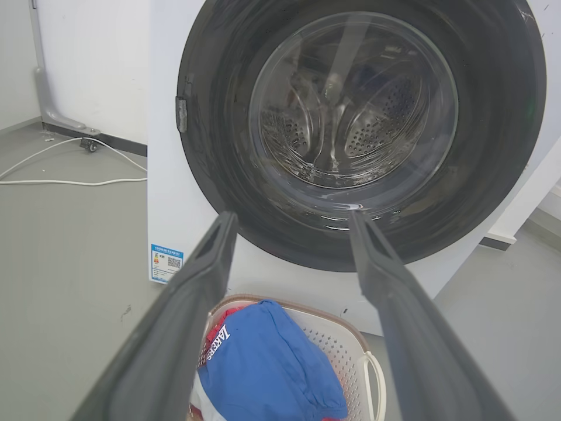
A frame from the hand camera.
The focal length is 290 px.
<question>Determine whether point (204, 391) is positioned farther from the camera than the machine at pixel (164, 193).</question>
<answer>no</answer>
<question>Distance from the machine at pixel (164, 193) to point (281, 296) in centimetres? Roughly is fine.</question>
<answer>roughly 33 centimeters</answer>
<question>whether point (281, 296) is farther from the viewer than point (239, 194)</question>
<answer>yes</answer>
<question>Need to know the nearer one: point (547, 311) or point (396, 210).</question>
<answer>point (396, 210)</answer>
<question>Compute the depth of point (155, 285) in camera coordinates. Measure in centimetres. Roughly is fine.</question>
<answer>roughly 70 centimeters</answer>
